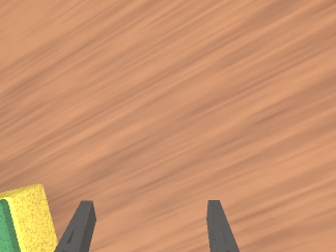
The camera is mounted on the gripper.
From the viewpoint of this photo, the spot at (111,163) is 17 cm away.
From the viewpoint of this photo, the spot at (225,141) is 15 cm away.
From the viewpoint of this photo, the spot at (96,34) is 17 cm away.
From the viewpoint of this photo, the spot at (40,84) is 18 cm away.
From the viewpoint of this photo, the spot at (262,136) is 15 cm away.
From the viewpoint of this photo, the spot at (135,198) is 17 cm away.
